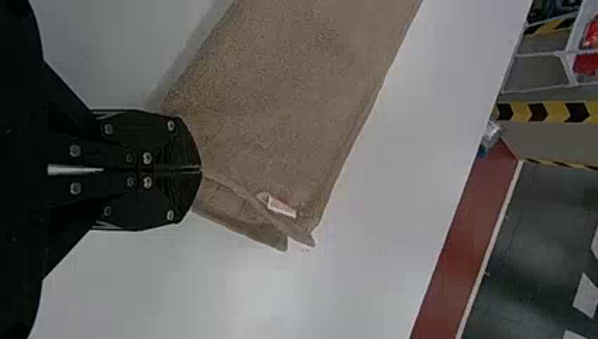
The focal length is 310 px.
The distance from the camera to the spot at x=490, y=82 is 0.495 m.
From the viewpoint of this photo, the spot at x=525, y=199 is 2.920 m away.
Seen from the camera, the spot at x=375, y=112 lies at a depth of 0.353 m.
